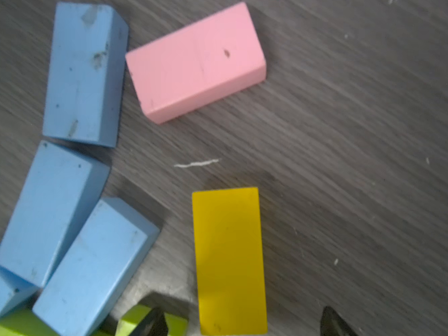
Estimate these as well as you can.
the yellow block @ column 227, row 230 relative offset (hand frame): left: 0.9cm, up: 3.3cm and forward: 1.2cm
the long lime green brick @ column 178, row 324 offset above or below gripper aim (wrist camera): down: 1.6cm
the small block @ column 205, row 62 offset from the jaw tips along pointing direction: 5.1cm
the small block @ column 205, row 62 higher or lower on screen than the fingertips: higher
